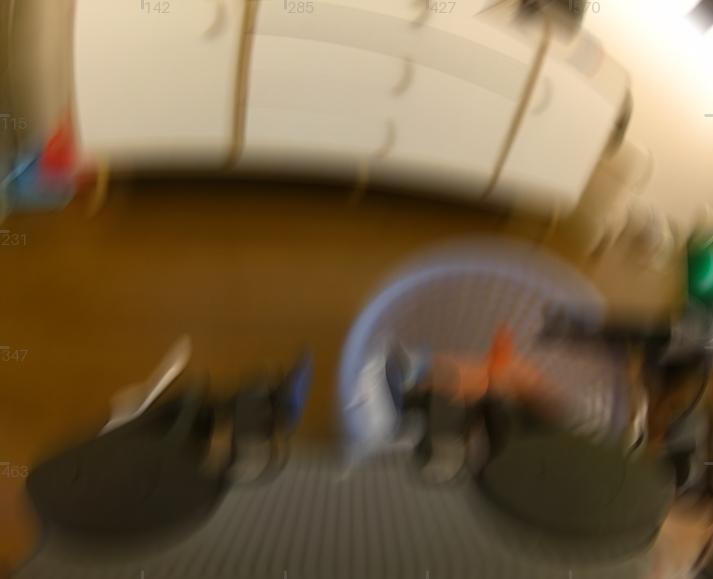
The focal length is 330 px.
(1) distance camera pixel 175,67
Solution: 18.2in or so.
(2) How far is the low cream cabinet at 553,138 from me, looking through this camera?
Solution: 26.9in from the camera.
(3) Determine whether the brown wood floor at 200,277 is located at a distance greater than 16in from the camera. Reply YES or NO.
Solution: YES.
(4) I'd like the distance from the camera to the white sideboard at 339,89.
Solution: Depth: 22.1in.
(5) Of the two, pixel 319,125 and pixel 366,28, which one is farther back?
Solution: Pixel 319,125, by depth.
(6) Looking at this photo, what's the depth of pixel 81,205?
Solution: Depth: 24.0in.
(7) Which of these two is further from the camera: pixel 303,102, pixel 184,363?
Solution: Pixel 303,102, it's more distant.
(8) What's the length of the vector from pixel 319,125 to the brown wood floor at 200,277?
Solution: I get 14.5in.
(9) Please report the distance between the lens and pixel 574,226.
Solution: Estimated at 43.5in.
